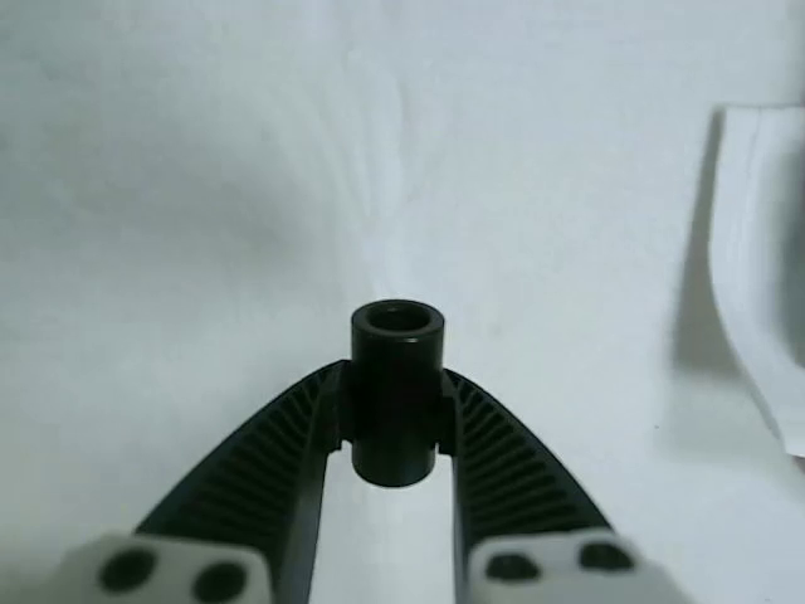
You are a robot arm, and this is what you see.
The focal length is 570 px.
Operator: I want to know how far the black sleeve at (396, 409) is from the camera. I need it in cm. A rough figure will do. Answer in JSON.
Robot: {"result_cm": 13}
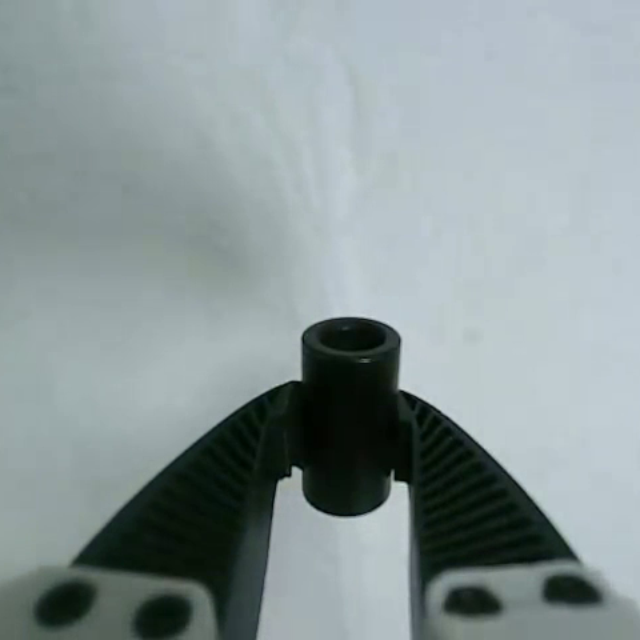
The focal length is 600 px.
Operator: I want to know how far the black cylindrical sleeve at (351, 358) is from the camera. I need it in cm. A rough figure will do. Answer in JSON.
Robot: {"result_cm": 12}
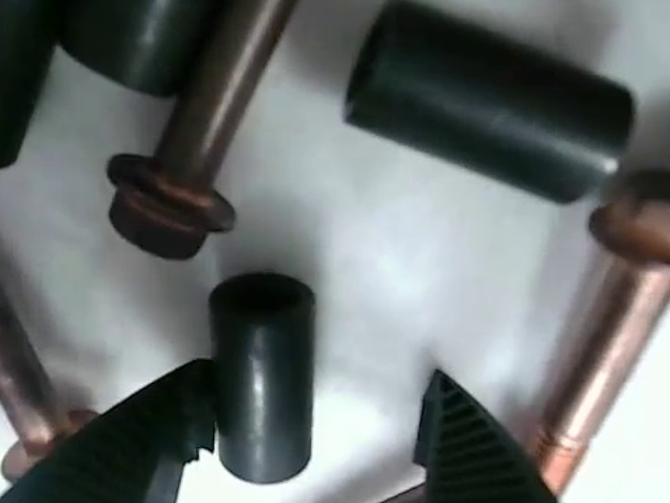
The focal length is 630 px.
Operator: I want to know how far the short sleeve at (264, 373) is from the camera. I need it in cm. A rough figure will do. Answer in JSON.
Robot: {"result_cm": 12}
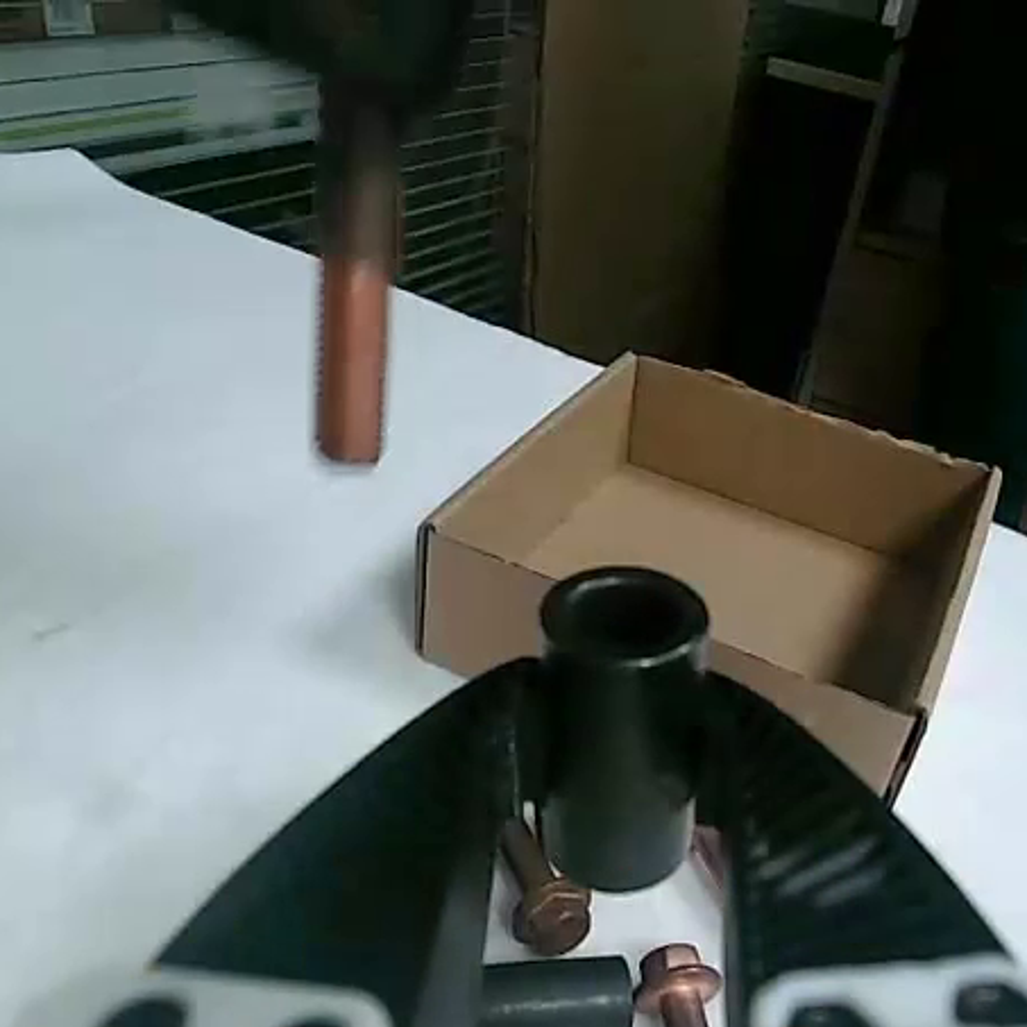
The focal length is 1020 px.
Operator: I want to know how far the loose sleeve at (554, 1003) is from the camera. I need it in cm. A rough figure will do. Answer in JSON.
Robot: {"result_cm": 22}
